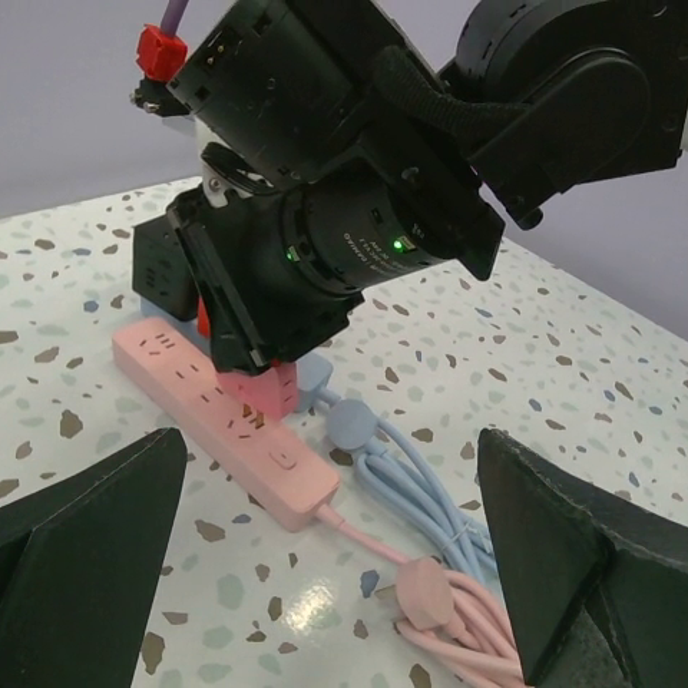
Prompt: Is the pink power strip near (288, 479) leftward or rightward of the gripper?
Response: Left

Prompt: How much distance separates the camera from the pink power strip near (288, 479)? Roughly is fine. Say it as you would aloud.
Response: Thirty-five centimetres

